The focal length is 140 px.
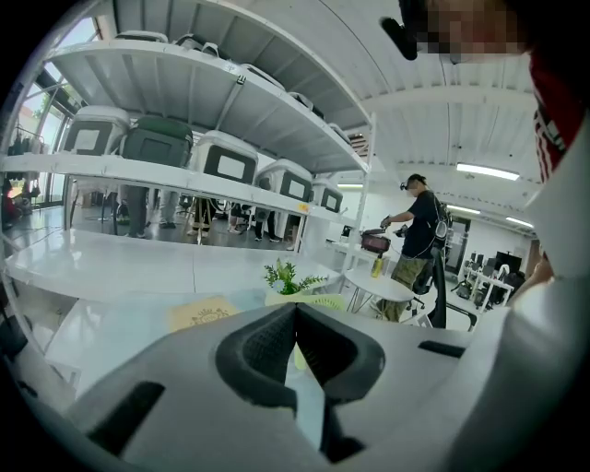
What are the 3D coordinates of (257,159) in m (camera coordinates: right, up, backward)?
(-0.184, 0.382, -0.637)

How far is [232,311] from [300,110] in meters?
0.774

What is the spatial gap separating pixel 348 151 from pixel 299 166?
31.8 centimetres

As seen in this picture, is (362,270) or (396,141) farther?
(396,141)

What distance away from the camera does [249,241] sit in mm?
3031

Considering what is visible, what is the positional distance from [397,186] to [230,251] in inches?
195.64

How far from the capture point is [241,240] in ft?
9.557

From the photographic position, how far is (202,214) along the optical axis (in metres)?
2.177

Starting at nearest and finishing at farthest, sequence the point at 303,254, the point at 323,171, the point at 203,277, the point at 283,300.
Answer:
1. the point at 283,300
2. the point at 203,277
3. the point at 323,171
4. the point at 303,254

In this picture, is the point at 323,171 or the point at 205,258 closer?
the point at 205,258

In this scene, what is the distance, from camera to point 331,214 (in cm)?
74.3

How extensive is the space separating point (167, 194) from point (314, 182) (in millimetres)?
3035

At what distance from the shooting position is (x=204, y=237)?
243.8cm

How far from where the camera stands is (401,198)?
3.626 m

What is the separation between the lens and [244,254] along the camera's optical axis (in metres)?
0.960

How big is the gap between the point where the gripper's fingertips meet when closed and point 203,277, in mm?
581

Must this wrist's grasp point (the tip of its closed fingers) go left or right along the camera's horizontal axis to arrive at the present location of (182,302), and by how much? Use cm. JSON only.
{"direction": "left", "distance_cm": 35.4}

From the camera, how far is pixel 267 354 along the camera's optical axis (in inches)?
2.74

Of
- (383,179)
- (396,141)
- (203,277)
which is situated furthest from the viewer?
(383,179)

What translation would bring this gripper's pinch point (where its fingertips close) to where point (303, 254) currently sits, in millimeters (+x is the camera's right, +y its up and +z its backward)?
(92, -148, -1317)

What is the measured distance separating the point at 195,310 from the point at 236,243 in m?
2.487

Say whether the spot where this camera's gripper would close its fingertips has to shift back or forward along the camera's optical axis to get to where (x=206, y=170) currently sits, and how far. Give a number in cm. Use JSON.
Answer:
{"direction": "forward", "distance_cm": 37.4}

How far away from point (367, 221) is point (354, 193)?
117.8 centimetres

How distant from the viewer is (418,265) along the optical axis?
106.3 centimetres

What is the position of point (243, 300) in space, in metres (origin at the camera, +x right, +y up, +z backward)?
(-0.178, -0.229, -0.450)

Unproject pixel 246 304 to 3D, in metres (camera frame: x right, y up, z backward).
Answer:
(-0.160, -0.234, -0.427)

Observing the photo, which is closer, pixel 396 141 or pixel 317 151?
pixel 317 151
